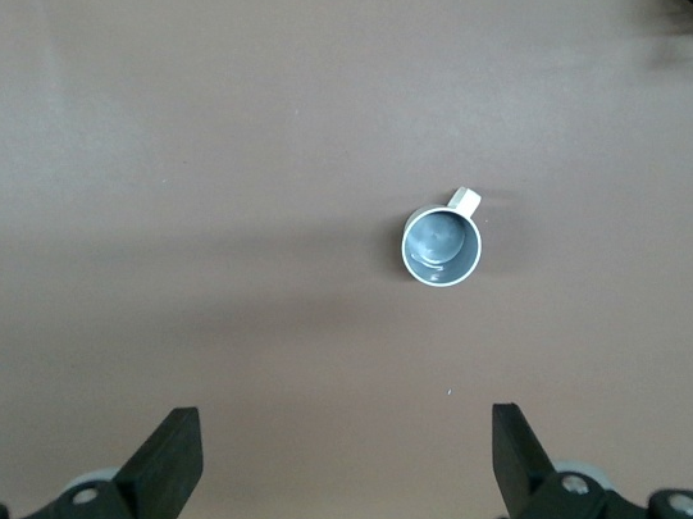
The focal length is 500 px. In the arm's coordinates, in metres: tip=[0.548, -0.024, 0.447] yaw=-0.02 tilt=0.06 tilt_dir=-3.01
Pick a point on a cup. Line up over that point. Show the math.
Cup: pixel (442, 236)
Going straight down, the gripper lands at: (391, 234)
Gap right in the picture ≈ 0.062 m
Gap up in the picture ≈ -0.001 m
Picture right, in the arm's axes = (cos(yaw), sin(yaw)) = (cos(-0.02), sin(-0.02)) = (1.000, -0.020)
Picture up, in the arm's axes = (-sin(yaw), cos(yaw)) = (0.020, 1.000)
Move = gap right × picture right + gap up × picture up = 0.062 × (1.000, -0.020) + (-0.001) × (0.020, 1.000) = (0.062, -0.002) m
Goal = tip + move = (0.548, -0.024) + (0.062, -0.002) = (0.610, -0.026) m
Distance to move = √(0.062² + (-0.002)²) = 0.062 m
Lined up to begin with (within 0.02 m)? 0.062 ≥ 0.02, so no
